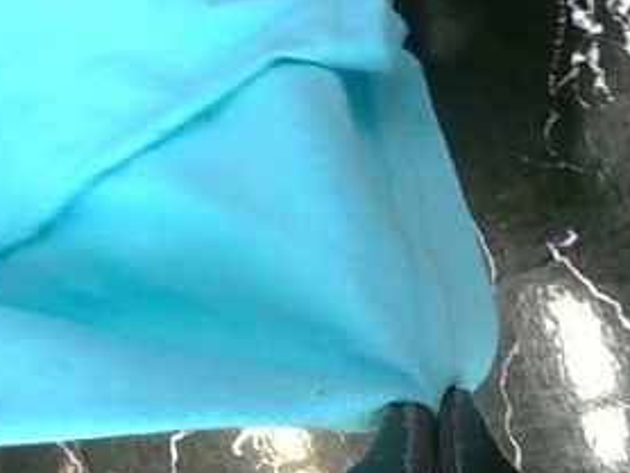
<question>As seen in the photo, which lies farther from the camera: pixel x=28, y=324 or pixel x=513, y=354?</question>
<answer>pixel x=513, y=354</answer>
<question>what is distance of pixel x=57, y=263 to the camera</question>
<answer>29.4 cm</answer>
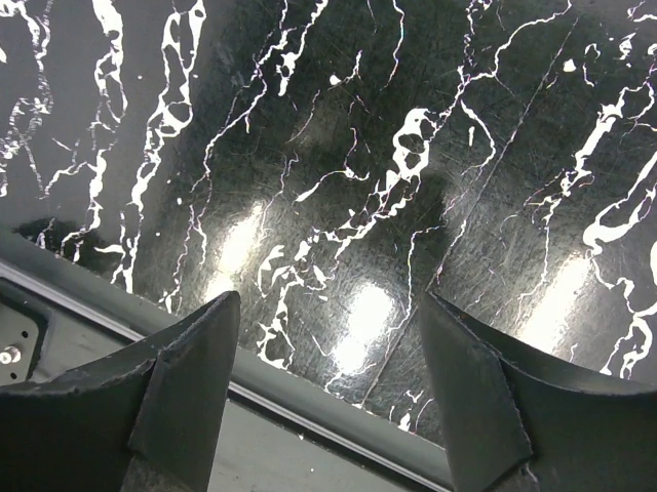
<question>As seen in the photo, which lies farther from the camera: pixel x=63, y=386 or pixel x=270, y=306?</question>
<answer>pixel x=270, y=306</answer>
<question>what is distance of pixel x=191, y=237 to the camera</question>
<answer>28.3 cm</answer>
